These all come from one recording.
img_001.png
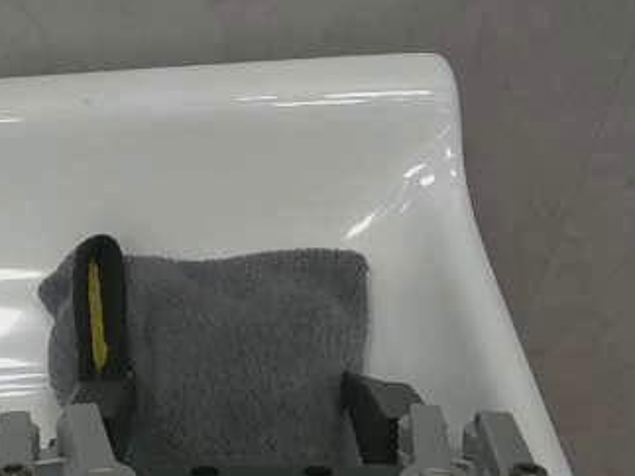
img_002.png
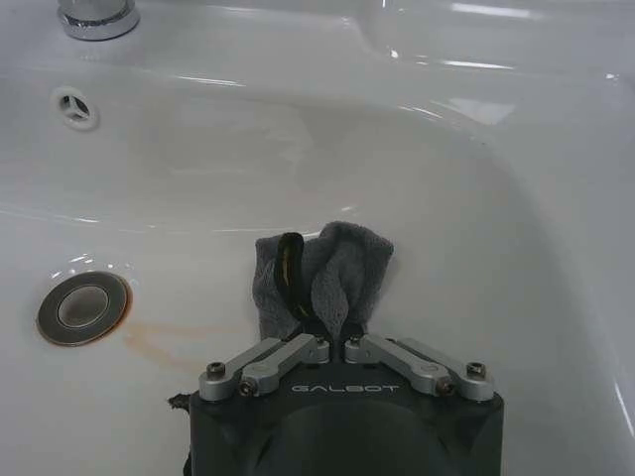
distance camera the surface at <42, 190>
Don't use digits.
Twenty-seven centimetres.
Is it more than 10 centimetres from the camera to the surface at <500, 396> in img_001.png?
Yep.
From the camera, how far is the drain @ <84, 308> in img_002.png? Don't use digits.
Twenty-six centimetres.
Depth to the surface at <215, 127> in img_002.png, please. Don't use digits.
Twenty-three centimetres.
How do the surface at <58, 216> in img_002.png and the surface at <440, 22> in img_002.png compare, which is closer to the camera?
The surface at <440, 22> in img_002.png.
